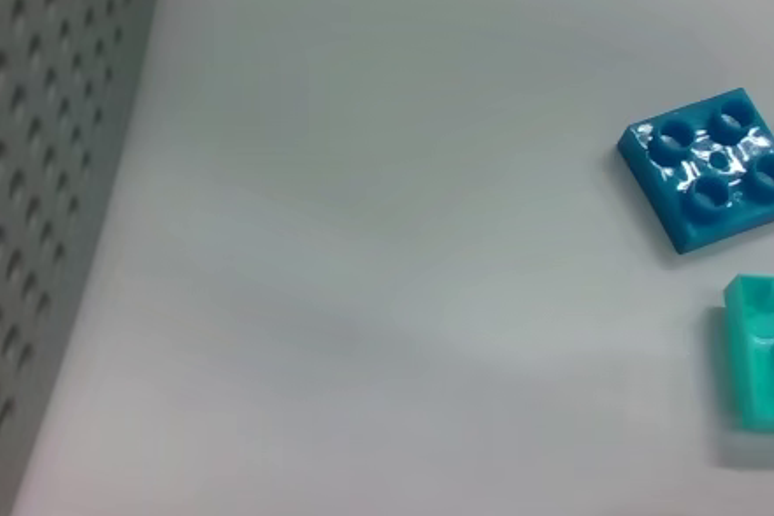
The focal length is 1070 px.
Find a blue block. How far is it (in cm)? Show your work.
Position in the image: (709, 165)
Edge pixels: (651, 203), (772, 135)
Apparent size = √((772 − 651)² + (203 − 135)²) = 139 px
Physical size ≈ 3.3 cm
Depth = focal length × physical size / apparent size = 1070 × 3.3 / 139 = 25.4 cm
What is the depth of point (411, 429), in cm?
22.6
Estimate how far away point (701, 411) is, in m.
0.230
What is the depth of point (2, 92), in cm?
16.6
